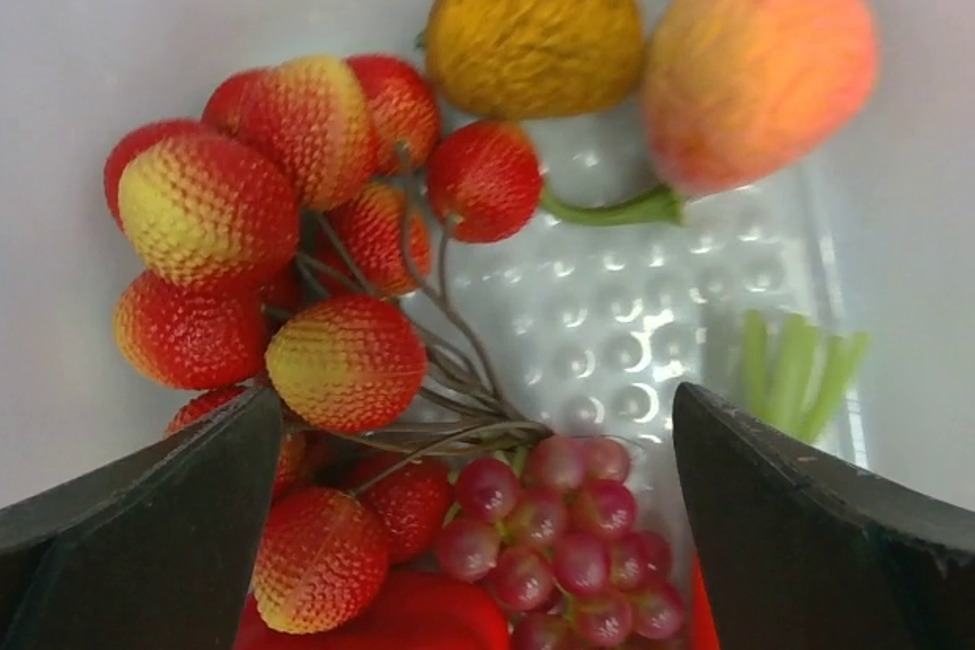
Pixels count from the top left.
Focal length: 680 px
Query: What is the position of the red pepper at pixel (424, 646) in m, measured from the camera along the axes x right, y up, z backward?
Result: (-0.015, -0.084, -0.174)
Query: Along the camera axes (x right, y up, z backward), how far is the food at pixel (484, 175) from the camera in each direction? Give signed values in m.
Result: (0.000, 0.042, -0.197)
